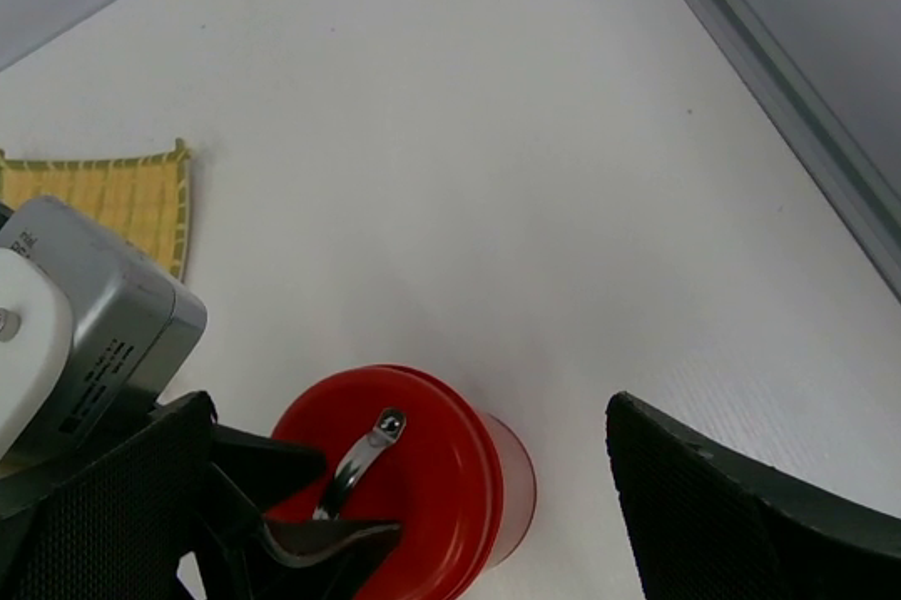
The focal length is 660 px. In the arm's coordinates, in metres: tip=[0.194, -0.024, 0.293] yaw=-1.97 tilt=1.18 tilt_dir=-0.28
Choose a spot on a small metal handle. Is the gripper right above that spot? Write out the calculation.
Small metal handle: at (388, 430)
Where the gripper would land: (503, 450)
Error right in the picture ≈ -0.043 m
Error up in the picture ≈ 0.006 m
Picture right, in the arm's axes = (cos(yaw), sin(yaw)) = (cos(-1.97), sin(-1.97)) = (-0.389, -0.921)
Picture up, in the arm's axes = (-sin(yaw), cos(yaw)) = (0.921, -0.389)
Move = error right × picture right + error up × picture up = -0.043 × (-0.389, -0.921) + 0.006 × (0.921, -0.389) = (0.022, 0.037) m
Target = tip + move = (0.194, -0.024) + (0.022, 0.037) = (0.216, 0.013) m
Length of the move = √(0.022² + 0.037²) = 0.043 m
Lined up (within 0.02 m)? 0.043 ≥ 0.02, so no
